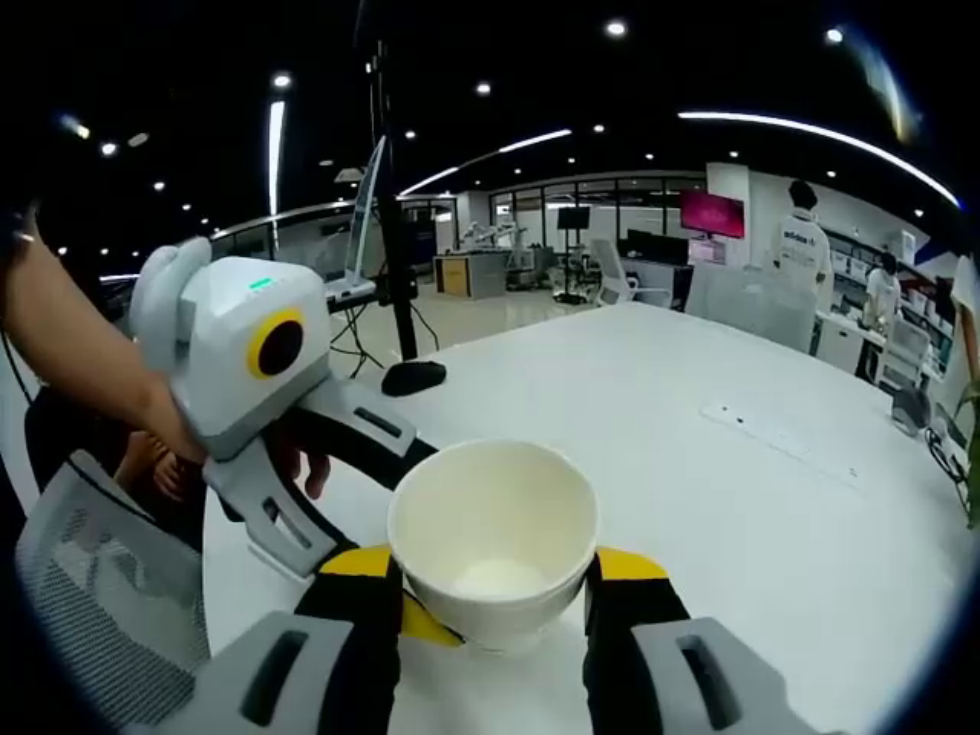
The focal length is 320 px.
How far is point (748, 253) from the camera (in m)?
3.095
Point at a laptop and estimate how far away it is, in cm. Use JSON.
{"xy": [352, 284], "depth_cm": 45.0}
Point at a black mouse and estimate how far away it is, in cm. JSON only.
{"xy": [406, 378], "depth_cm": 47.1}
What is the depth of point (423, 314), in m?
4.236
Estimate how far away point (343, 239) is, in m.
5.312
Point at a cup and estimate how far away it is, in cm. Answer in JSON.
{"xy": [492, 519], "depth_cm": 12.2}
